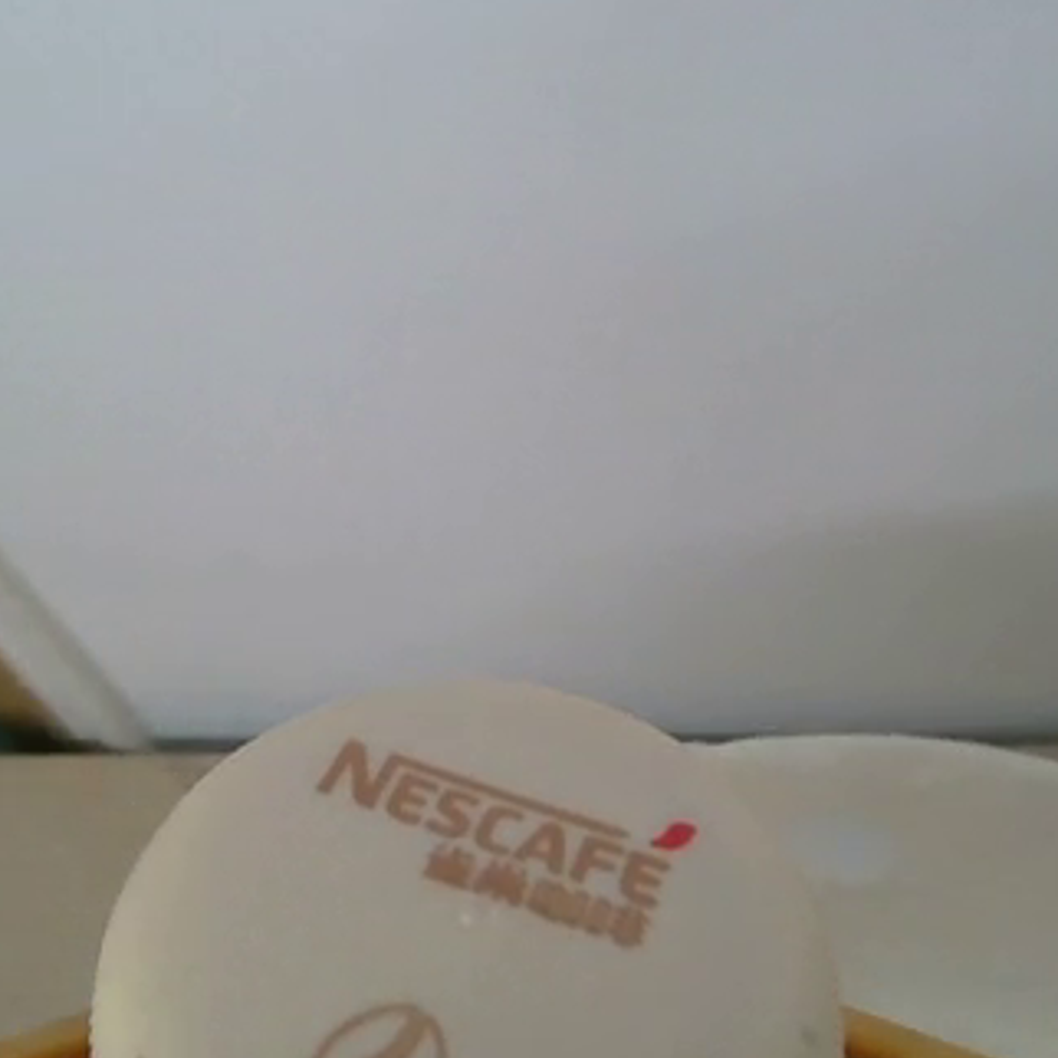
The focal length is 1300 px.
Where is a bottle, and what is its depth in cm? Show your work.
Pixel: (464, 1020)
Edges: (93, 1033), (839, 1033)
Size in pixels = 839 − 93 = 746 px
Real size ≈ 3.5 cm
Depth = focal length × real size / size in pixels = 1300 × 3.5 / 746 = 6.1 cm
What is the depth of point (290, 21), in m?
0.432
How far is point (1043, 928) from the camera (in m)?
0.298
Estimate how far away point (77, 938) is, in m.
0.717
